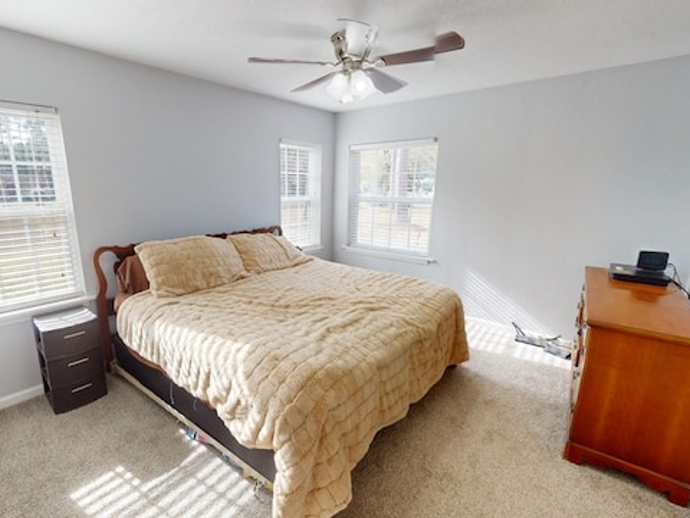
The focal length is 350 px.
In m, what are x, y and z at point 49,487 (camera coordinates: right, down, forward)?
(-1.42, 1.10, 1.50)

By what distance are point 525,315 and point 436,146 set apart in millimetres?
1887

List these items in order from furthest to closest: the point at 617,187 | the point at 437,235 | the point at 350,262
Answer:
the point at 350,262 > the point at 437,235 > the point at 617,187

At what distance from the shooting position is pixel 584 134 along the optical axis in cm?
309

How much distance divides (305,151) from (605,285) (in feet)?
10.3

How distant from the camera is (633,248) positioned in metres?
3.04

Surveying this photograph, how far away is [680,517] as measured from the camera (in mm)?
1734

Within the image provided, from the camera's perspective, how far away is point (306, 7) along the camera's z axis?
1764 millimetres

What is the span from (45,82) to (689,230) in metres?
4.52

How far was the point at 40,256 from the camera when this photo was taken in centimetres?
210

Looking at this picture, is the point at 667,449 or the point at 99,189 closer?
the point at 667,449

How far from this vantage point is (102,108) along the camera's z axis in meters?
2.28

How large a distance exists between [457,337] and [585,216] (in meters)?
1.56

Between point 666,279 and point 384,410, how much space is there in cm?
201

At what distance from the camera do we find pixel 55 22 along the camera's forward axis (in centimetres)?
177

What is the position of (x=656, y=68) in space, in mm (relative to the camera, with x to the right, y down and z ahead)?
(2190, -1363, 2803)

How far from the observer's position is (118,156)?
2.39m

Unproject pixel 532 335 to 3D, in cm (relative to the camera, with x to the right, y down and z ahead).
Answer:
(172, 72, 352)

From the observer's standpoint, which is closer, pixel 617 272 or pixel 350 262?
pixel 617 272

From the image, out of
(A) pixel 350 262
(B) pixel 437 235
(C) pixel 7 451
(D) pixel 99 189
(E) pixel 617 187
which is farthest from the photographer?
(A) pixel 350 262

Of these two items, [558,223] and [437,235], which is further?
[437,235]

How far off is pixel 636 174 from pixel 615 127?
395mm

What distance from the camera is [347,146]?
14.2 feet
